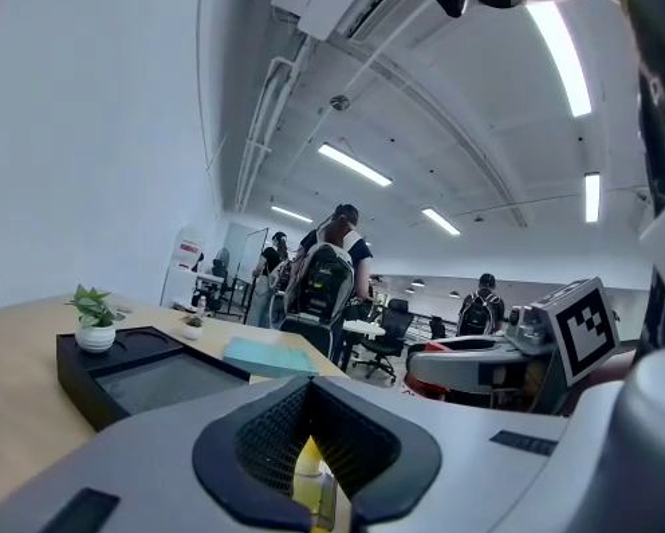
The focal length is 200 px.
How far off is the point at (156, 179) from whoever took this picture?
98.7 centimeters
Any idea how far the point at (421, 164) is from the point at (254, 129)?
297.5 centimeters
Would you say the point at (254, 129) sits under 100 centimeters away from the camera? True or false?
False
